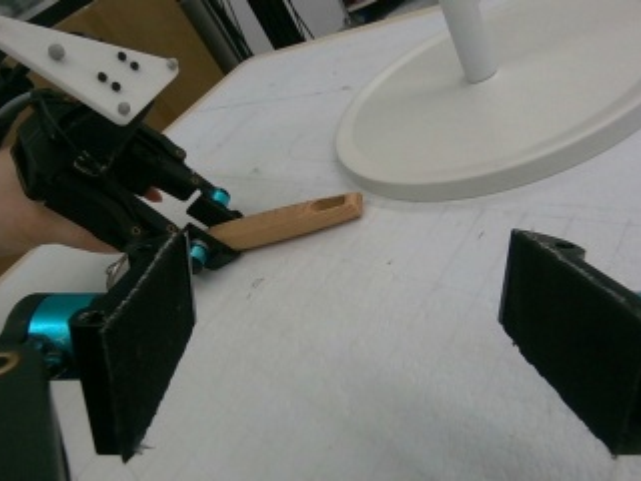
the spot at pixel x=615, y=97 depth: 21 cm
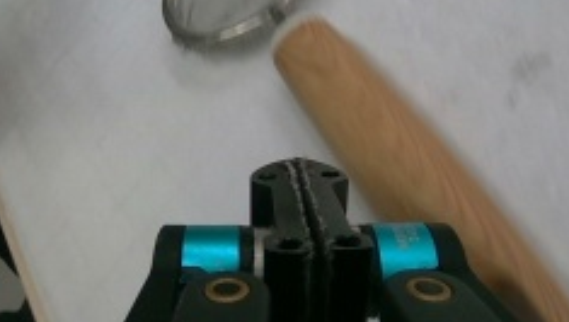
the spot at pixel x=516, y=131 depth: 13 cm
